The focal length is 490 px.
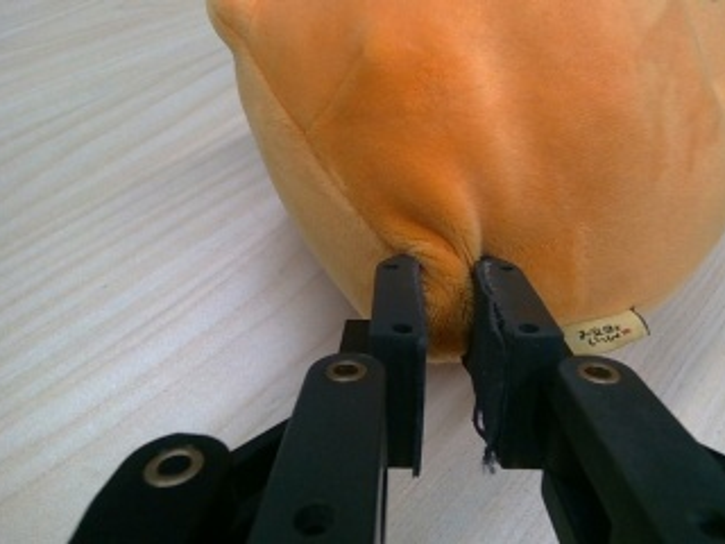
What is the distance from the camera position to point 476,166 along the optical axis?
0.306ft

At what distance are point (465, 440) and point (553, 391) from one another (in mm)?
81

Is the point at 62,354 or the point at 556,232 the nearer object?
the point at 556,232

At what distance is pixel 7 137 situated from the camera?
0.201 meters

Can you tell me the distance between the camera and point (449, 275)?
9.7 cm

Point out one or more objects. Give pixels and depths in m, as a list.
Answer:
- orange plush toy (490, 146): 0.092 m

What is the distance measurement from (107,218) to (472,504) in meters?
0.155

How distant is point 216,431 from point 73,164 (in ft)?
0.401

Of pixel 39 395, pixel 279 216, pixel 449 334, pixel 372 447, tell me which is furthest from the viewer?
pixel 279 216

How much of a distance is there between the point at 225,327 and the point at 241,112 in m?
0.104

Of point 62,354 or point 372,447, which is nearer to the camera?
point 372,447

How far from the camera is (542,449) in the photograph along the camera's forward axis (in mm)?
75

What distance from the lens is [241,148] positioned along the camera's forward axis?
20.5cm

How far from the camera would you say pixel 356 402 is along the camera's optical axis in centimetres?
6.5

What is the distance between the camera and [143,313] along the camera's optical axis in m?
0.162

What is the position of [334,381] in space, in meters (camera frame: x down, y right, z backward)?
(0.015, -0.004, -0.070)

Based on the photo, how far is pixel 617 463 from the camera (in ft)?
0.173

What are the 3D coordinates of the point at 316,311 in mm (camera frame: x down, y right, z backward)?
(13, -15, -165)
